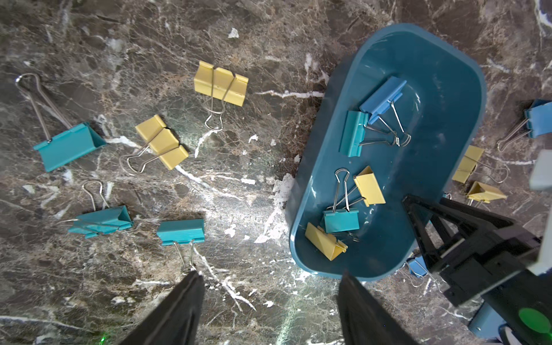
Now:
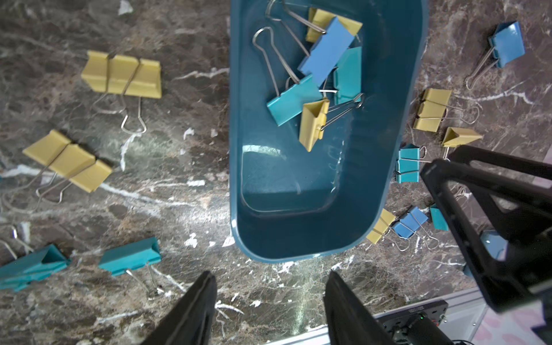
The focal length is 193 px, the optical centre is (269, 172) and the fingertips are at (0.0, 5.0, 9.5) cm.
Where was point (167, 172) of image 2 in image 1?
[228, 167]
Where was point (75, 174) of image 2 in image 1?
[163, 153]
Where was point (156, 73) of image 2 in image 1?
[244, 87]
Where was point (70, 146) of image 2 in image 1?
[165, 129]
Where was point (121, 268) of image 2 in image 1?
[170, 240]
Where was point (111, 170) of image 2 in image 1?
[187, 155]
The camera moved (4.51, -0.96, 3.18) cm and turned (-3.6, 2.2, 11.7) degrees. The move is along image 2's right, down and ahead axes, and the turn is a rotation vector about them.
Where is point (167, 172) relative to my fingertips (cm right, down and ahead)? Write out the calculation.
Match in image 1: (228, 167)
Lens distortion: small
Corrected for the turn = (228, 167) rotated by (3.6, -2.2, -11.7) degrees = (219, 164)
Disparity in x = 219 - 167 = 52 px
Pixels from centre = 219 - 269 = -50 px
Depth = (focal length * move right - pixels from centre * move ahead) / disparity = (193 * 4.51 - (-50) * 3.18) / 52 = (870.43 - (-159)) / 52 = 1029.43 / 52 = 19.8 cm
Right of the camera = (x - centre x) * depth / focal length = (167 - 269) * 19.8 / 193 = -10.5 cm
Down from the camera = (y - centre y) * depth / focal length = (172 - 172) * 19.8 / 193 = 0.0 cm
From the fingertips = (right, down, depth) - fingertips = (-10.5, 0.0, 19.8) - (0.0, 5.0, 9.5) = (-10.5, -5.0, 10.3) cm
Between the fingers? no
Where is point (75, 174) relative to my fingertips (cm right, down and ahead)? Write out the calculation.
Match in image 1: (163, 153)
Lens distortion: small
Corrected for the turn = (163, 153) rotated by (3.6, -2.2, -11.7) degrees = (150, 164)
Disparity in x = 150 - 75 = 75 px
Pixels from centre = 150 - 269 = -119 px
Depth = (focal length * move right - pixels from centre * move ahead) / disparity = (193 * 4.51 - (-119) * 3.18) / 75 = (870.43 - (-378.42)) / 75 = 1248.85 / 75 = 16.7 cm
Right of the camera = (x - centre x) * depth / focal length = (75 - 269) * 16.7 / 193 = -16.8 cm
Down from the camera = (y - centre y) * depth / focal length = (174 - 172) * 16.7 / 193 = 0.2 cm
From the fingertips = (right, down, depth) - fingertips = (-16.8, 0.2, 16.7) - (0.0, 5.0, 9.5) = (-16.8, -4.8, 7.2) cm
Between the fingers? no
